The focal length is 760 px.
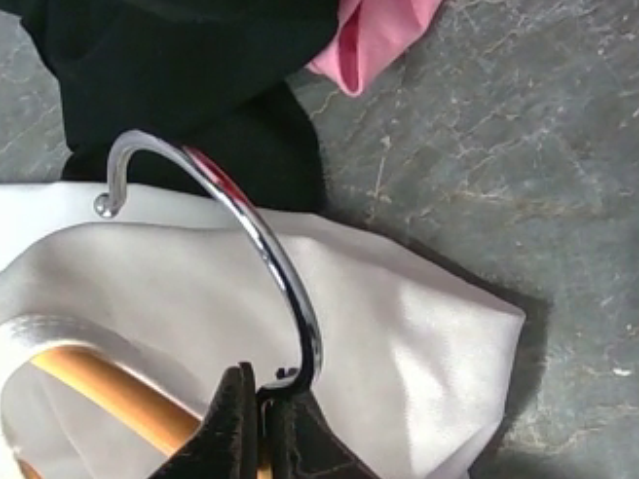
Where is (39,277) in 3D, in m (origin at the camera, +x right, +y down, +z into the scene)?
(-0.079, 0.011, 0.212)

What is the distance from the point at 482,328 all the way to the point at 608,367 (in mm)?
42

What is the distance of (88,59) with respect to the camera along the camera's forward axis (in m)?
0.297

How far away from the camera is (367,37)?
0.257m

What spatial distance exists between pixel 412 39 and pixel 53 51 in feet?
0.527

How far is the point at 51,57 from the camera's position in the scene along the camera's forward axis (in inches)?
13.16

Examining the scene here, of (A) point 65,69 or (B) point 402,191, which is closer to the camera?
(B) point 402,191

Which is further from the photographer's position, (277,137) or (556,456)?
(277,137)

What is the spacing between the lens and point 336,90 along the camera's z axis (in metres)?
0.292

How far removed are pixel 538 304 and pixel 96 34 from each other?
0.646 ft

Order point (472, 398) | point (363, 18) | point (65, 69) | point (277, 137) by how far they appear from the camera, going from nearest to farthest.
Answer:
point (472, 398)
point (363, 18)
point (277, 137)
point (65, 69)

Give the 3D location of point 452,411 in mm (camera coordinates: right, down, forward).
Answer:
(42, 54, 238)

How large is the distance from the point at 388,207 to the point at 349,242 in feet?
0.073

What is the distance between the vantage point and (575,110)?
0.247 m

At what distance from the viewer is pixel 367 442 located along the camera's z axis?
242 millimetres

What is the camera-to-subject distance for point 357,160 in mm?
287

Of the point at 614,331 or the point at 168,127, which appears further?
the point at 168,127

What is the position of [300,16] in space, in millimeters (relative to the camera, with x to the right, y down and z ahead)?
(-6, -68, 241)

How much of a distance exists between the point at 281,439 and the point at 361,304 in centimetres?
14.5

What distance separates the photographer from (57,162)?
1.239 ft

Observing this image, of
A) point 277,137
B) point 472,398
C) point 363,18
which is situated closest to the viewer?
point 472,398

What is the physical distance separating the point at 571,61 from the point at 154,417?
0.171 m

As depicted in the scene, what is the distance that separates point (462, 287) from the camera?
0.826 ft
